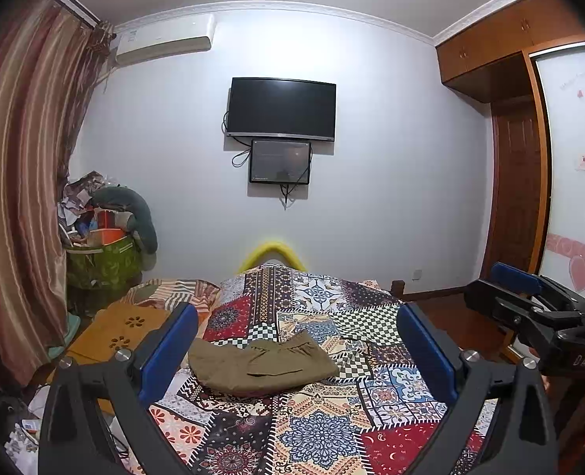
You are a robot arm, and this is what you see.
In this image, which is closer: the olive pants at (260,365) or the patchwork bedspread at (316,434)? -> patchwork bedspread
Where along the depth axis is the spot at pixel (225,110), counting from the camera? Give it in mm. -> 1449
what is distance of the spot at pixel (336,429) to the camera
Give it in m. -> 0.299
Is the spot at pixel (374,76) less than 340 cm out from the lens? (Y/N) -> Y
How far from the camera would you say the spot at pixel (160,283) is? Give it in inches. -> 41.2
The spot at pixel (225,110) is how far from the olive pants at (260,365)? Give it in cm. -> 156.3
